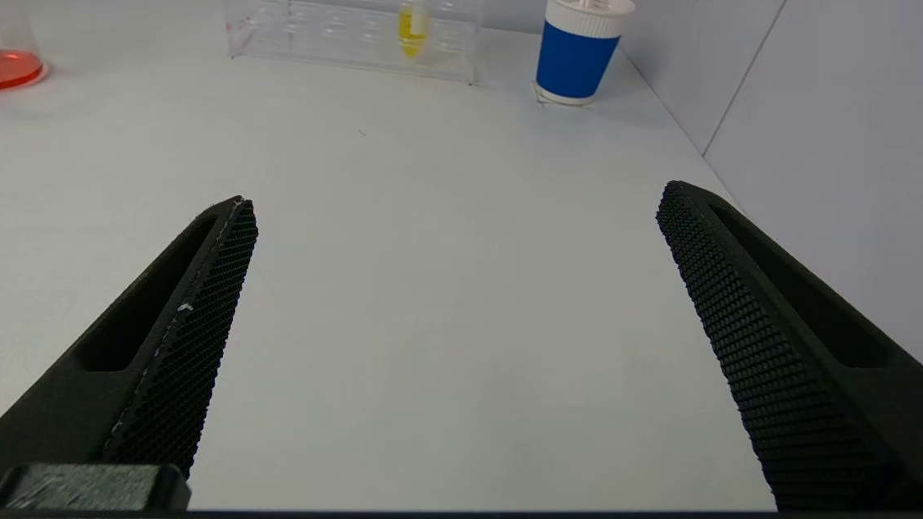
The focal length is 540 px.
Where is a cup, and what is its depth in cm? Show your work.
Pixel: (584, 29)
Edge pixels: (569, 104), (589, 7)
Apparent size = √((589 − 569)² + (104 − 7)²) = 99 px
Physical size ≈ 8.9 cm
Distance = focal length × physical size ÷ apparent size = 540 × 8.9 ÷ 99 = 48.5 cm
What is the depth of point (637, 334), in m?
0.291
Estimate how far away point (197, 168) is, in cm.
36.1
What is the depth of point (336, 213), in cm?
34.1
